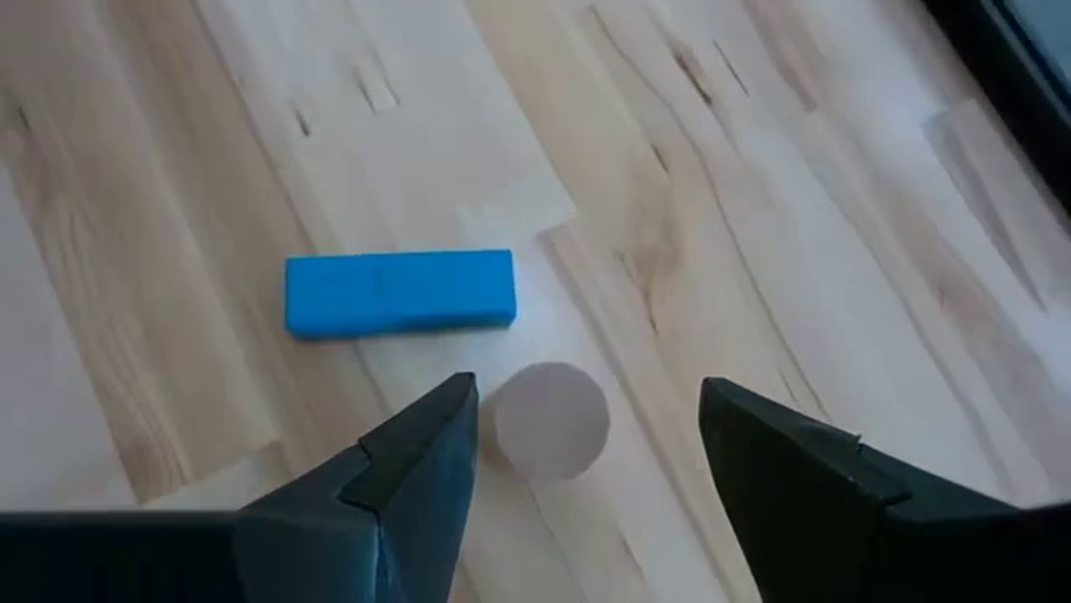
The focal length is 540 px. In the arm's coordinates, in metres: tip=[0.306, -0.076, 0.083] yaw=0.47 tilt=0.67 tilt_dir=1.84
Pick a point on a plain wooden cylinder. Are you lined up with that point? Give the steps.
Plain wooden cylinder: at (548, 409)
Spot straight below the gripper: (563, 412)
Gap right in the picture ≈ -0.004 m
Gap up in the picture ≈ 0.001 m
Picture right, in the arm's axes = (cos(yaw), sin(yaw)) = (cos(0.47), sin(0.47)) = (0.892, 0.453)
Picture up, in the arm's axes = (-sin(yaw), cos(yaw)) = (-0.453, 0.892)
Move = gap right × picture right + gap up × picture up = -0.004 × (0.892, 0.453) + 0.001 × (-0.453, 0.892) = (-0.004, -0.001) m
New position = tip + move = (0.306, -0.076) + (-0.004, -0.001) = (0.302, -0.077) m
Distance to move = √((-0.004)² + (-0.001)²) = 0.004 m
Lined up (within 0.02 m)? 0.004 < 0.02, so yes
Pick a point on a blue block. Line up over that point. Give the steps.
Blue block: at (374, 293)
Spot straight below the gripper: (563, 412)
Gap right in the picture ≈ -0.057 m
Gap up in the picture ≈ 0.042 m
Picture right, in the arm's axes = (cos(yaw), sin(yaw)) = (cos(0.47), sin(0.47)) = (0.892, 0.453)
Picture up, in the arm's axes = (-sin(yaw), cos(yaw)) = (-0.453, 0.892)
Move = gap right × picture right + gap up × picture up = -0.057 × (0.892, 0.453) + 0.042 × (-0.453, 0.892) = (-0.070, 0.012) m
New position = tip + move = (0.306, -0.076) + (-0.070, 0.012) = (0.236, -0.064) m
Distance to move = √((-0.070)² + 0.012²) = 0.071 m
Already lined up (within 0.02 m)? 0.071 ≥ 0.02, so no
